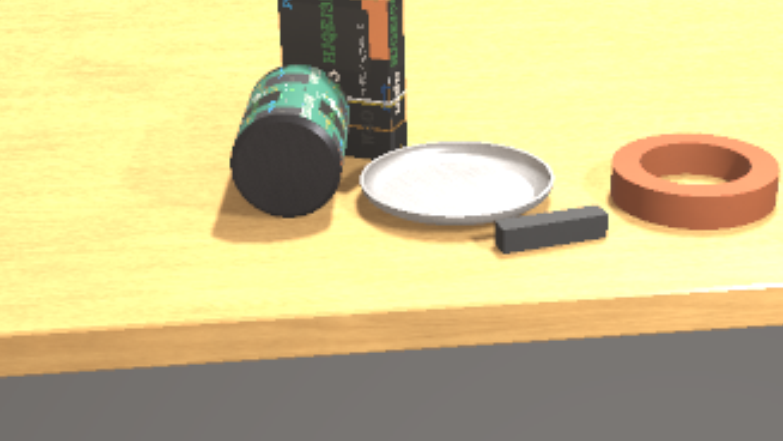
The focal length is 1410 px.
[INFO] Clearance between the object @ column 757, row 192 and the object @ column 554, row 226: 1.2 inches
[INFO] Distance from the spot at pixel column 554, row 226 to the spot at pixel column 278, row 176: 7.3 inches
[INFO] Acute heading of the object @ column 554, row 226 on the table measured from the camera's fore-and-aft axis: 74 deg
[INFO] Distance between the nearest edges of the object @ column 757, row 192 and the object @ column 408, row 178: 1.6 inches
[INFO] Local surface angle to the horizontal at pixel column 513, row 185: 1 deg
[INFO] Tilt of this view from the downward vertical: 66 deg
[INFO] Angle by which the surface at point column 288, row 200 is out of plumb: 1 deg
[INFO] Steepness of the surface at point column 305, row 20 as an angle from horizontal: 90 deg
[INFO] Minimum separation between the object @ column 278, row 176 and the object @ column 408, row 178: 0.6 inches
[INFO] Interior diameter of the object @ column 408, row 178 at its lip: 5.1 inches
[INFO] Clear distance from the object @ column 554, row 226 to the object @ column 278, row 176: 4.4 inches
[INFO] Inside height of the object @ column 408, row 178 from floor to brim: 0.5 inches
